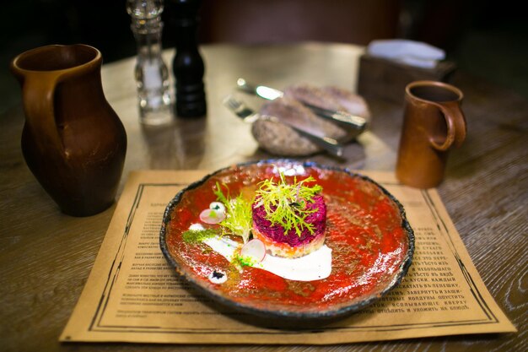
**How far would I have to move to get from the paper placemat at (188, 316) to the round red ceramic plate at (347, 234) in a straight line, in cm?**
around 22.2 centimeters

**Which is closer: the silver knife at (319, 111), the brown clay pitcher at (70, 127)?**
the brown clay pitcher

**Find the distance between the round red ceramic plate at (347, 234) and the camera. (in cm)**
around 87.1 centimeters

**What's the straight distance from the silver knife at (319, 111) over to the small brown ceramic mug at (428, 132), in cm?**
around 18.3 centimeters

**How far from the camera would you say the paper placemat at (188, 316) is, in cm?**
around 76.1 centimeters

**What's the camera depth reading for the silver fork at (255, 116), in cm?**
around 114.1 centimeters

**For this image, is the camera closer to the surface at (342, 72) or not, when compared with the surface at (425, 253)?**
no

